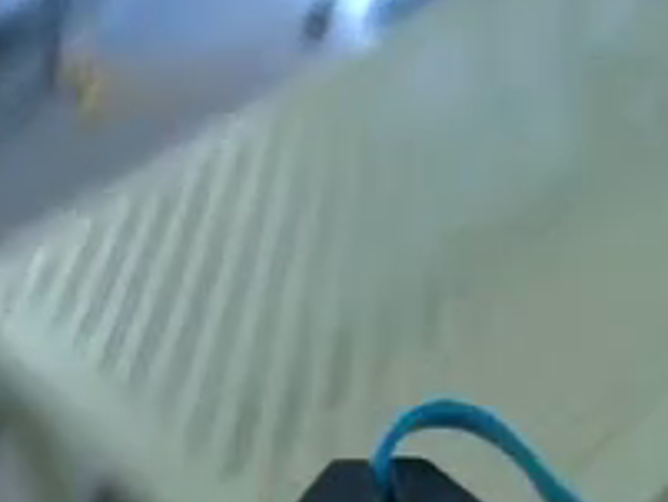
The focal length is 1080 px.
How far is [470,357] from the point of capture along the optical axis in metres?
0.27

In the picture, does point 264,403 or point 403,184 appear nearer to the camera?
point 264,403

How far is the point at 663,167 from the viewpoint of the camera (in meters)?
0.32

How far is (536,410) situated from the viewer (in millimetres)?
251

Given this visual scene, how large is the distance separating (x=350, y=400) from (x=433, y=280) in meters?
0.05

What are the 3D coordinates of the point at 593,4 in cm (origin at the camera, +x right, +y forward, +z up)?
(9.7, 42.0, 9.2)

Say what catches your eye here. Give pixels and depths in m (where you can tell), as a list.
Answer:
- pale green riser [596, 214]: 0.311 m
- blue rubber band [536, 490]

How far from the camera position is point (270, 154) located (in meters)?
0.38

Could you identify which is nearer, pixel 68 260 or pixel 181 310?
pixel 181 310

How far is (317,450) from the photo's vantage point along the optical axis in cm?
25.6

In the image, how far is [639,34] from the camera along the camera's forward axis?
392 millimetres

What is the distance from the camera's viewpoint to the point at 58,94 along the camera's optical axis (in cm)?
305.2

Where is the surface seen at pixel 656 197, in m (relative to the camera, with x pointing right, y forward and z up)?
(0.090, 0.311, 0.014)

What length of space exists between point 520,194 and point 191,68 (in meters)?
2.75

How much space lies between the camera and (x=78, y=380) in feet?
0.98

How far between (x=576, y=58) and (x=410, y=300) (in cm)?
13.9

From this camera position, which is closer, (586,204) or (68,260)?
(586,204)

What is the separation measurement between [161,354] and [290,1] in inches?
119.31
